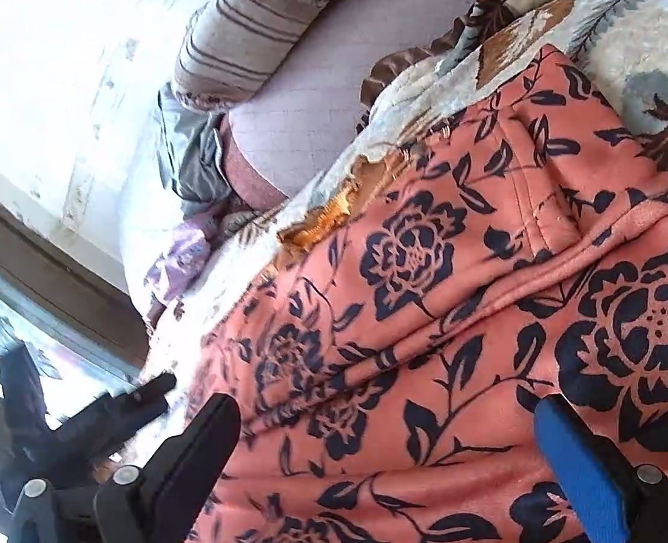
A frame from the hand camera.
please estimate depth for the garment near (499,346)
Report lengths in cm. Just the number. 13.8
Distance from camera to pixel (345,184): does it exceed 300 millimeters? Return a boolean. true
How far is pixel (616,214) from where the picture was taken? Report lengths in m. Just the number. 0.113
